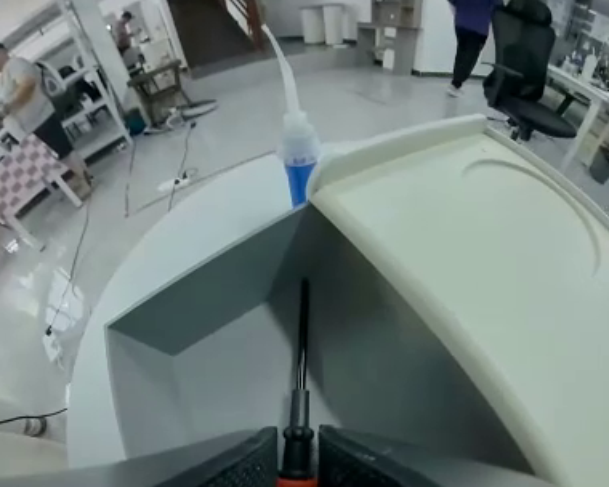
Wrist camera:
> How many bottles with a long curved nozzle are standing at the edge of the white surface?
There is one bottle with a long curved nozzle there.
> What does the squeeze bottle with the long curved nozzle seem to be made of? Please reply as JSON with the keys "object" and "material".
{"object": "squeeze bottle", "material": "plastic"}
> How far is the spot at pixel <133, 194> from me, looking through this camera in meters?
1.51
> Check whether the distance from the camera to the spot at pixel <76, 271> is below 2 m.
Yep
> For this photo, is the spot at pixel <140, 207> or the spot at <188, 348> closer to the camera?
spot at <188, 348>
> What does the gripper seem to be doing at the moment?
It seems to be holding a tool with a long dark shaft over a grey compartment, either picking it up or putting it away.
